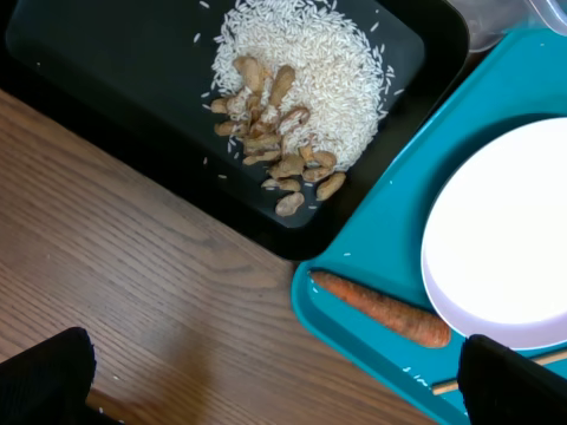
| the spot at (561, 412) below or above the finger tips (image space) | below |
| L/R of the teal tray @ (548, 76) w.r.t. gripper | right |
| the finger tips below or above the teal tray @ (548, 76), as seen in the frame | below |
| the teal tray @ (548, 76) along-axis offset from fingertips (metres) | 0.217 |
